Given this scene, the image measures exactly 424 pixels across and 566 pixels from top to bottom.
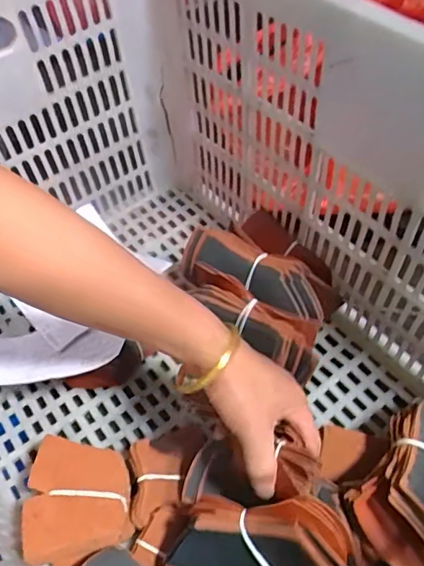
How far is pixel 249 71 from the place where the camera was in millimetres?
492

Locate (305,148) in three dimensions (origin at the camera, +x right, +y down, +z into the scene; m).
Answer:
(0.088, -0.126, 0.475)

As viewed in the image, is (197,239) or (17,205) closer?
(17,205)

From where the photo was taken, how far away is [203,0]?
18.99 inches

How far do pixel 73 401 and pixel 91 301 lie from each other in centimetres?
22.7

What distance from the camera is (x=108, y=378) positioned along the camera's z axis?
51.2 cm

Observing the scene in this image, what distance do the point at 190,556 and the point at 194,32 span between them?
49.7 centimetres

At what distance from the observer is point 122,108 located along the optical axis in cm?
59.3

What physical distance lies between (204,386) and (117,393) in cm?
19.7

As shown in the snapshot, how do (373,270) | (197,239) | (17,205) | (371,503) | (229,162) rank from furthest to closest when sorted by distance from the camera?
(229,162), (197,239), (373,270), (371,503), (17,205)

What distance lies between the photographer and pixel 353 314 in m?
0.547

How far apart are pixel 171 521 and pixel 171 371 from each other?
163 mm

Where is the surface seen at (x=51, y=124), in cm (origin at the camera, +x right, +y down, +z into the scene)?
(-17.6, -17.3, 54.7)

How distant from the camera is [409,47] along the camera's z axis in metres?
0.335

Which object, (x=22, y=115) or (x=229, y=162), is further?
(x=229, y=162)

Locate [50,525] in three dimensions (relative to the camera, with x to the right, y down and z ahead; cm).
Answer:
(-12.9, 19.4, 38.3)

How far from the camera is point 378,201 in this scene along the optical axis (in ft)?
1.436

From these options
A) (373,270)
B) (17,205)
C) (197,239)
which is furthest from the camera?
(197,239)

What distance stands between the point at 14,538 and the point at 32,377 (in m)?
0.138

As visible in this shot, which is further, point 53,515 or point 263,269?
point 263,269

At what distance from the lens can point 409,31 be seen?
33.0 cm

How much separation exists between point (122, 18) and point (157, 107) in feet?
0.372

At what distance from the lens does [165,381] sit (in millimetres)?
528
